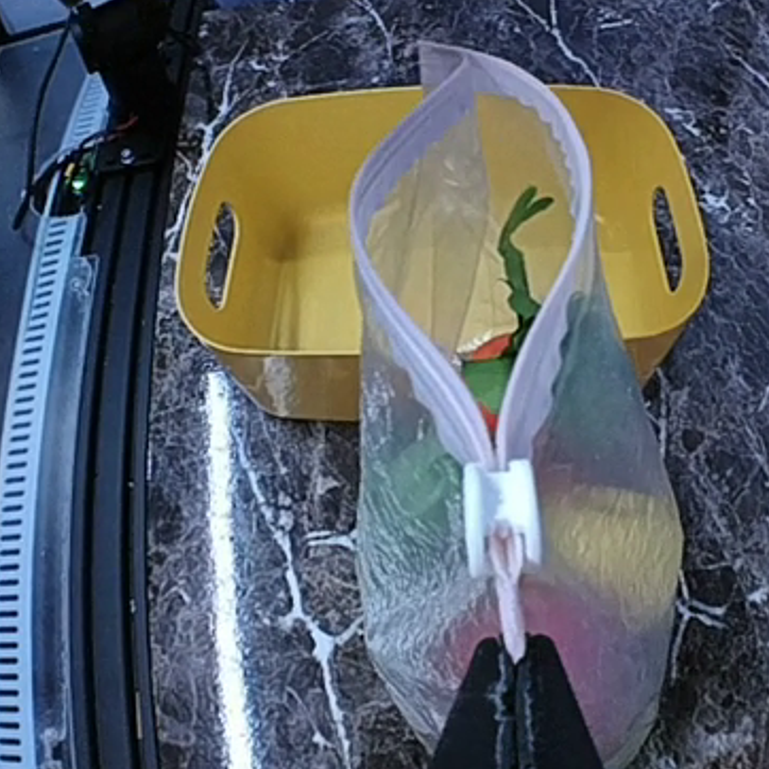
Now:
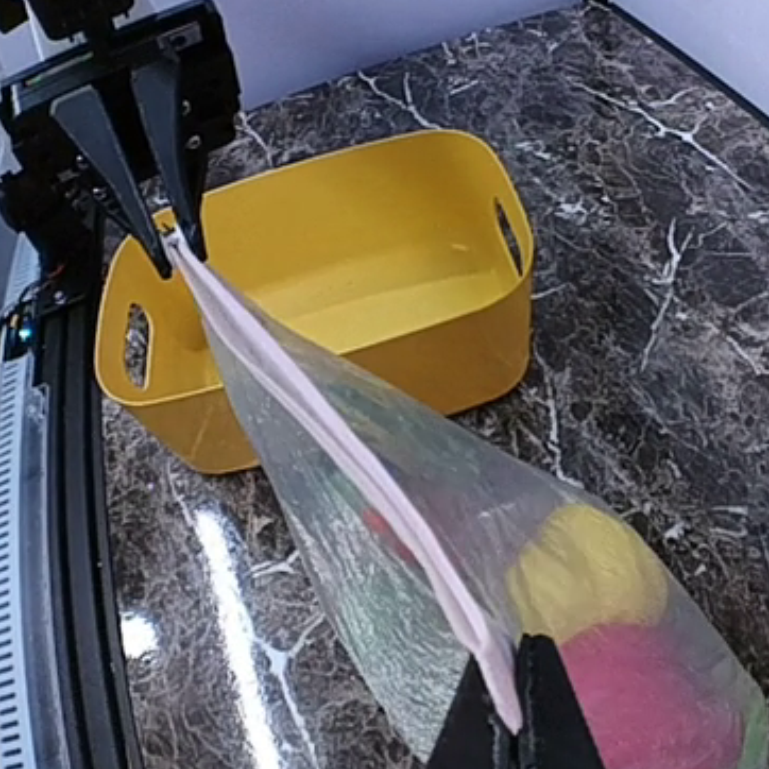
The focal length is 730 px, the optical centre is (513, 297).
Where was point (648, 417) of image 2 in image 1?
[757, 464]
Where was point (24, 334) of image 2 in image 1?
[77, 187]
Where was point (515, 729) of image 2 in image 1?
on the gripper
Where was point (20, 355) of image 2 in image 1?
[70, 213]
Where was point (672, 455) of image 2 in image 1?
out of view
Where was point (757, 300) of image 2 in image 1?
out of view
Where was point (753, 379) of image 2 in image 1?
out of view
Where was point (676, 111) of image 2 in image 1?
out of view
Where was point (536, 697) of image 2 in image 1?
on the gripper
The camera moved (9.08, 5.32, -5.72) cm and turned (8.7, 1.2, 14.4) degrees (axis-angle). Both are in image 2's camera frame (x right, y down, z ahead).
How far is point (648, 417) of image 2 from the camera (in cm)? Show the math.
Same point in image 1: (757, 464)
Lens distortion: too large to triangulate
Depth ≈ 50.4 cm
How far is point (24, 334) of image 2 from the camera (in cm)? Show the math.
Same point in image 1: (77, 187)
Lens distortion: too large to triangulate
Depth ≈ 63.4 cm
